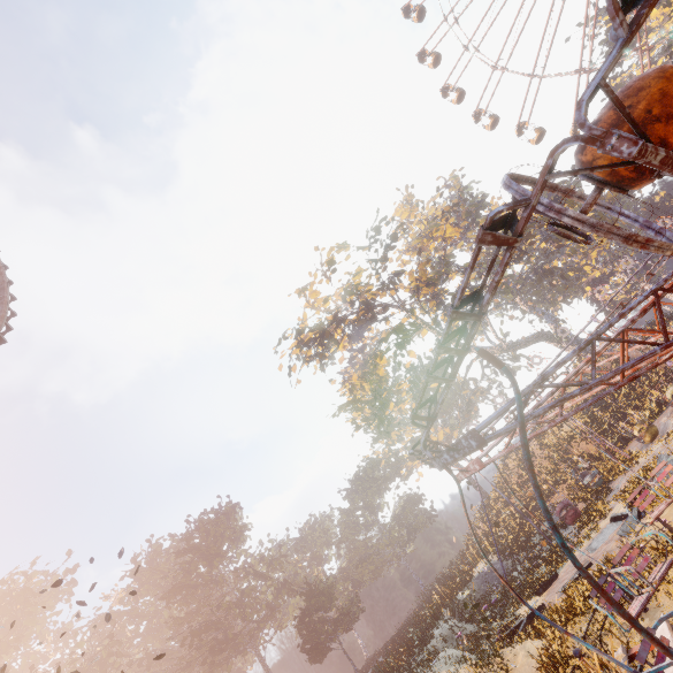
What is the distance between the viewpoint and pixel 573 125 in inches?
1351

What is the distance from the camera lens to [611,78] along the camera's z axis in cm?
6556

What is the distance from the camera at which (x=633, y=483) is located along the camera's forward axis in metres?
15.2

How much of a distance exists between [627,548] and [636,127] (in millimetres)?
6372

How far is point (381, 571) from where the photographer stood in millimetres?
53680

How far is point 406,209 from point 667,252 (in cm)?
5128

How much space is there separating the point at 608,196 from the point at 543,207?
63.2m

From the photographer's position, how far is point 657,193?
52.3 meters

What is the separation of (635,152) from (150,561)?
270 ft

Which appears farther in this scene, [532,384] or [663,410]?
[663,410]

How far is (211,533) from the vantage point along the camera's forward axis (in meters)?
50.2

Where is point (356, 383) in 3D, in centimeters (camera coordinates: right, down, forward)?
(324, 761, 6051)

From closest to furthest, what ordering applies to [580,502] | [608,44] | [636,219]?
[636,219] < [580,502] < [608,44]

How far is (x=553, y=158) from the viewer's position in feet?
4.74

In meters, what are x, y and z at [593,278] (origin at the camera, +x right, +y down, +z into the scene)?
(40.43, -9.17, 57.54)

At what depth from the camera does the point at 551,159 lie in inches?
57.3

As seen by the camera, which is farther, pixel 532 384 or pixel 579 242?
pixel 532 384

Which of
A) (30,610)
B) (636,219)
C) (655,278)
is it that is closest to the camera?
(636,219)

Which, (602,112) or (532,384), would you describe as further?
(532,384)

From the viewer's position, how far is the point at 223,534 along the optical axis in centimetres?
5141

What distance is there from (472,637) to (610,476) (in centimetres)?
1137

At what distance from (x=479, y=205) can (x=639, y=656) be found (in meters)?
46.9

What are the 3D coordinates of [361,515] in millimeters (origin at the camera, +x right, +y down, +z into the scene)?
(3803, 26605, 55487)
